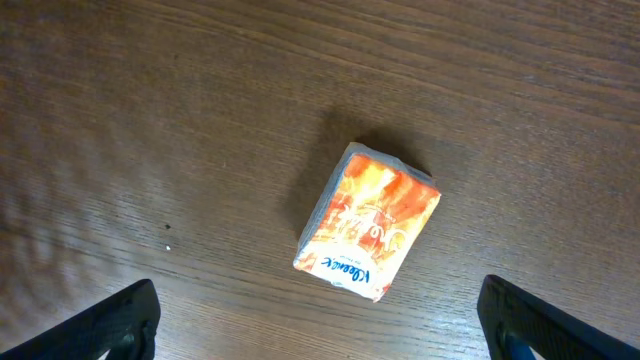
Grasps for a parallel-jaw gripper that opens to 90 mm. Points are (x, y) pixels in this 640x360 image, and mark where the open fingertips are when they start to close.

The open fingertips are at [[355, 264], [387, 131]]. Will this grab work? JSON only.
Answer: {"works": false, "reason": "finger_hits_object"}

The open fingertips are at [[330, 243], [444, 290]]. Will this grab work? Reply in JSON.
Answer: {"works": false, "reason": "finger_hits_object"}

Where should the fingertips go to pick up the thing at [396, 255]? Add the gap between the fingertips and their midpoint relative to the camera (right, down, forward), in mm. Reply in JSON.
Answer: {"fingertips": [[303, 189], [422, 241]], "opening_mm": 76, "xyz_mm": [25, 20, 189]}

